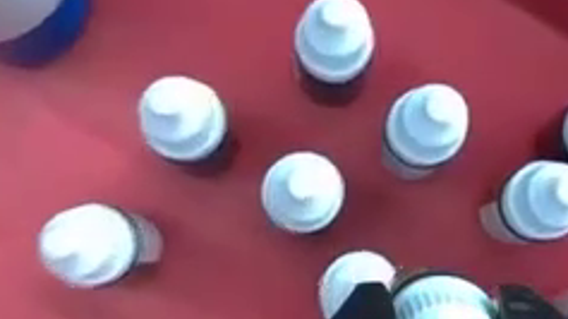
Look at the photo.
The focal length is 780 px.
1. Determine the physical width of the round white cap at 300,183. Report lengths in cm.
~1.8 cm
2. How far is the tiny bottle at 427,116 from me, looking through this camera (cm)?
~16.3 cm
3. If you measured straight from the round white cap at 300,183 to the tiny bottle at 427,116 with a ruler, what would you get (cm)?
~3.0 cm
